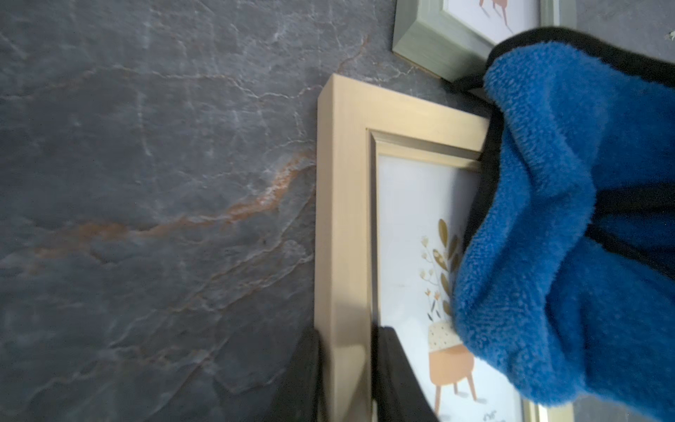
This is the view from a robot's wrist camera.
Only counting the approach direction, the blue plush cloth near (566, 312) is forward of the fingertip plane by 0.5 centimeters.
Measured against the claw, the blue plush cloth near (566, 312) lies right.
